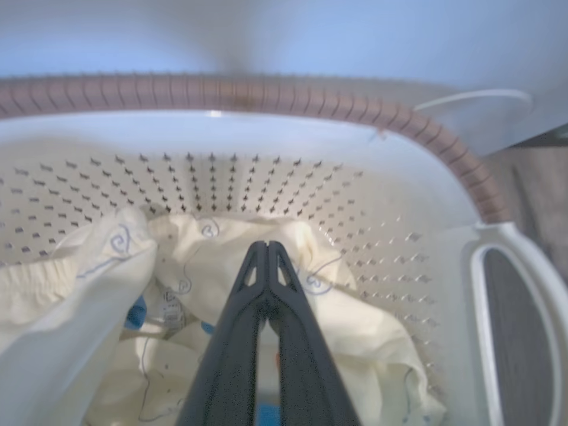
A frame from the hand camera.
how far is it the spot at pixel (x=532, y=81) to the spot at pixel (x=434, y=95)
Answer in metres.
0.048 m
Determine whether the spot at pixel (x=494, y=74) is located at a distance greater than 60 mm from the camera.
yes
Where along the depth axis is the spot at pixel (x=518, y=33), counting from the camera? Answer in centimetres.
10.6 cm
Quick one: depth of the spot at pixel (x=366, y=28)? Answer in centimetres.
9.7 cm
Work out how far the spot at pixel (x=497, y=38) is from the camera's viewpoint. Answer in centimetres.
10.8 cm
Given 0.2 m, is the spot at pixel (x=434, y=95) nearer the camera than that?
yes
